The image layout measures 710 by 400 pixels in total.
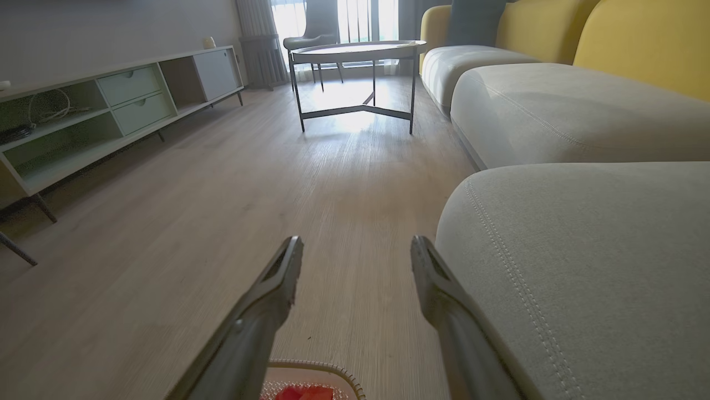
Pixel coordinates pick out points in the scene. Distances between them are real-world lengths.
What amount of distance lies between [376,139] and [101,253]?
1.248 metres

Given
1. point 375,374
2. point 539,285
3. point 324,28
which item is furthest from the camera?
point 324,28

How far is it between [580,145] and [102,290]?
125.2 cm

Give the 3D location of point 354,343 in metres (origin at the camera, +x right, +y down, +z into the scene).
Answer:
(0.000, 0.300, 0.570)

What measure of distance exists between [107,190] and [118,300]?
0.857 m

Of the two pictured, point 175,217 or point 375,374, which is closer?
point 375,374

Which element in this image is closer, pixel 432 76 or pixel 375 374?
pixel 375 374

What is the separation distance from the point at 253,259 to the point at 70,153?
117.7 centimetres

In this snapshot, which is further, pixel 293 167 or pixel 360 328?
pixel 293 167

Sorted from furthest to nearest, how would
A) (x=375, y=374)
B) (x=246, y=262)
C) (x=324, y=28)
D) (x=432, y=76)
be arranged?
1. (x=324, y=28)
2. (x=432, y=76)
3. (x=246, y=262)
4. (x=375, y=374)

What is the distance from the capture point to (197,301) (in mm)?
701

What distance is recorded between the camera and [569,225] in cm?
31.1

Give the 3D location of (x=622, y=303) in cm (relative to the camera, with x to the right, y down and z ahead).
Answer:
(22.6, 8.8, 22.3)

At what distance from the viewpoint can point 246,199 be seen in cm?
110.4

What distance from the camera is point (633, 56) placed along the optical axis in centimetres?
94.8

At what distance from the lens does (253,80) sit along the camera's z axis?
303.9cm

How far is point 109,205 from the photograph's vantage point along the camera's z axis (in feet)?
3.843

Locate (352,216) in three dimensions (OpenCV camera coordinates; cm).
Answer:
(-0.6, 6.0, 93.9)

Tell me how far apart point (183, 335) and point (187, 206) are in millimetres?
625

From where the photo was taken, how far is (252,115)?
7.118 ft

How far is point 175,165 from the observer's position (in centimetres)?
146.3

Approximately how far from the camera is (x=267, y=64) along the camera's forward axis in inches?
116.21

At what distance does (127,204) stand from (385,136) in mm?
1257
